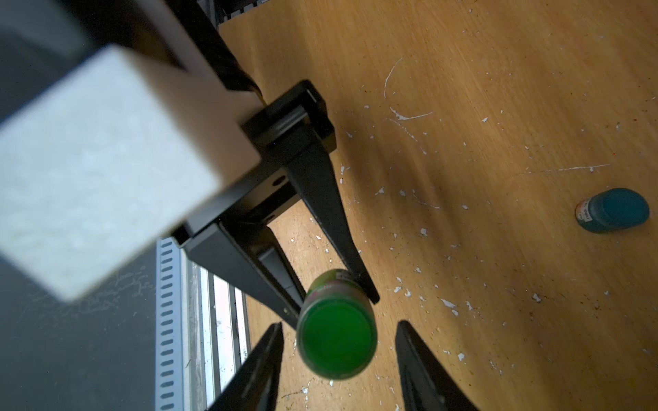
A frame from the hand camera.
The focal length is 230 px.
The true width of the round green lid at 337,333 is 3 cm.
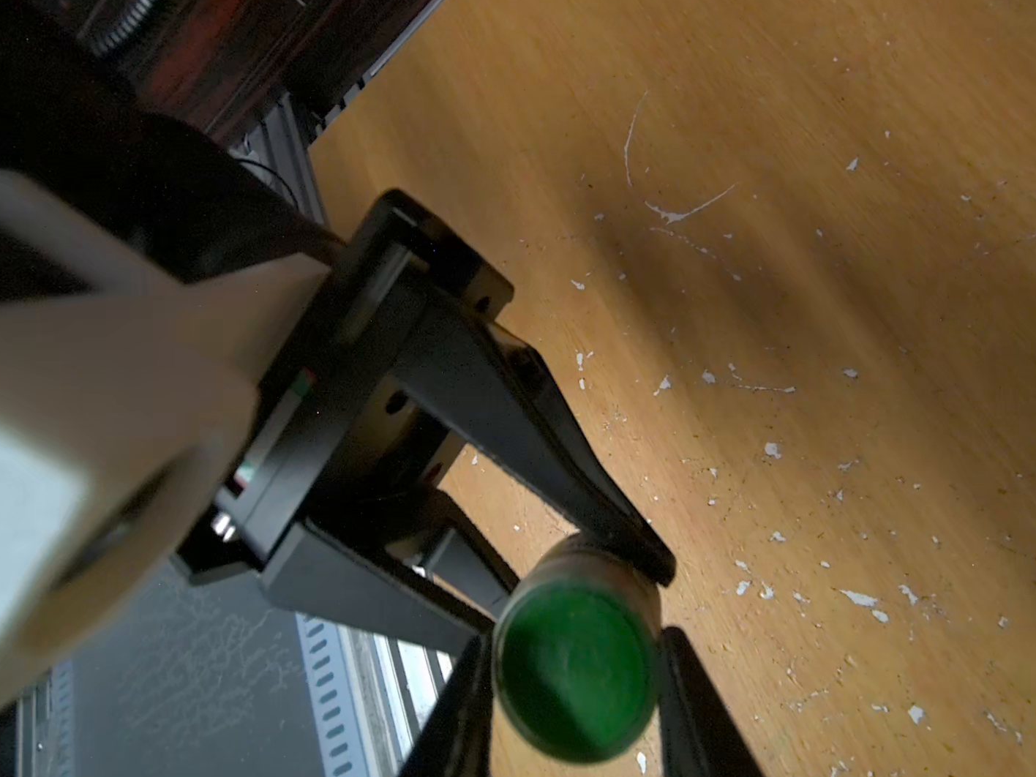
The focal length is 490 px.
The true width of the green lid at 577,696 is 3 cm.
